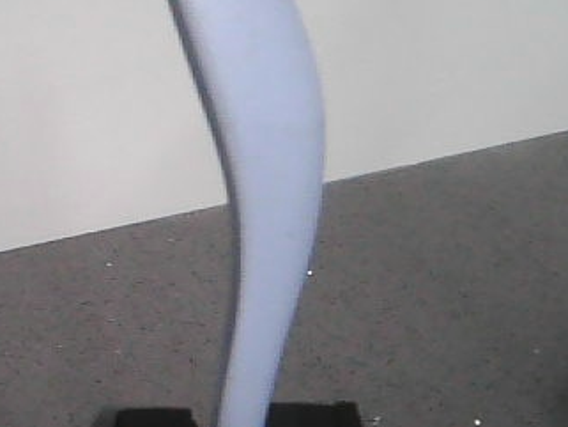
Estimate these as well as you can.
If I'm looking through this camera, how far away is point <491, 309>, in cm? Maybe 60.6 centimetres.
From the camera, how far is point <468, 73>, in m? 0.755 metres.
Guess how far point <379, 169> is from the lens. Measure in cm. 77.3 centimetres from the camera.
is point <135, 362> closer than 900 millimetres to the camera yes
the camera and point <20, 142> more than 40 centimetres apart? yes
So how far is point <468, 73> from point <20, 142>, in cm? 37.3 centimetres
